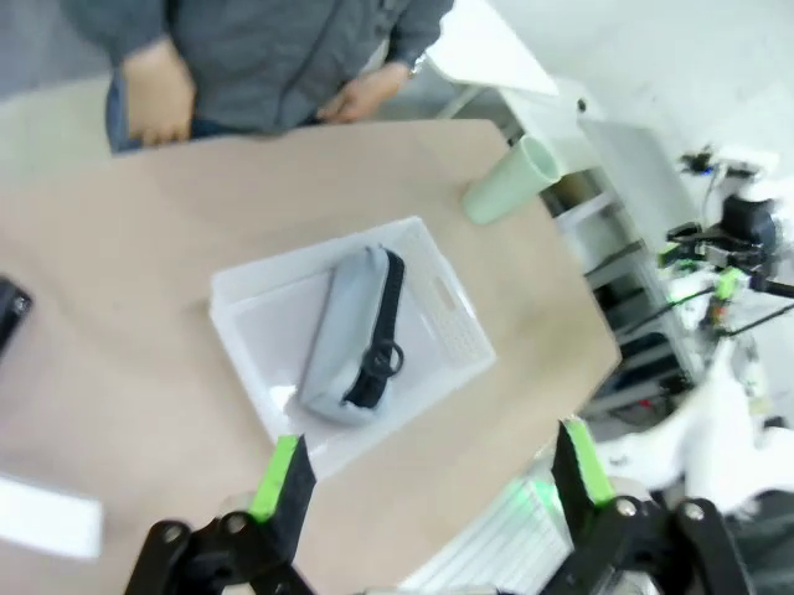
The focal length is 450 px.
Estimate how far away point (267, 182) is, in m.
0.547
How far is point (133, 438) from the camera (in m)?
0.358
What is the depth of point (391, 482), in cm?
50.0
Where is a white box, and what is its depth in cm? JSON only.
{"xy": [268, 303], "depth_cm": 49.1}
